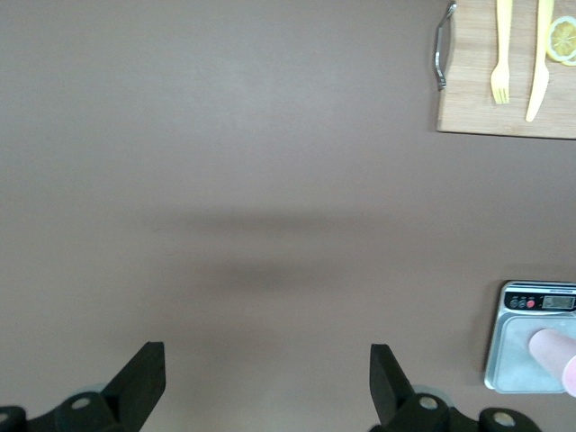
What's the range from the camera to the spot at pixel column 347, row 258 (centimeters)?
56.2
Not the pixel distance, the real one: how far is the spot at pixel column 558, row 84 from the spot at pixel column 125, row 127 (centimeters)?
64.3
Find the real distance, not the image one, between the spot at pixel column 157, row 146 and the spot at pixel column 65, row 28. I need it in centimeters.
19.1
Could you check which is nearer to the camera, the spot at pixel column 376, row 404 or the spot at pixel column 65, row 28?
spot at pixel column 376, row 404
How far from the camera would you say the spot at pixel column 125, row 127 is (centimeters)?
49.8
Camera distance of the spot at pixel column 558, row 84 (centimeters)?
51.9
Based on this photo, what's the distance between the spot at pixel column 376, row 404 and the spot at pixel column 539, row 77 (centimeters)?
57.5
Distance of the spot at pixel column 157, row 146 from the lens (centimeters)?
50.7
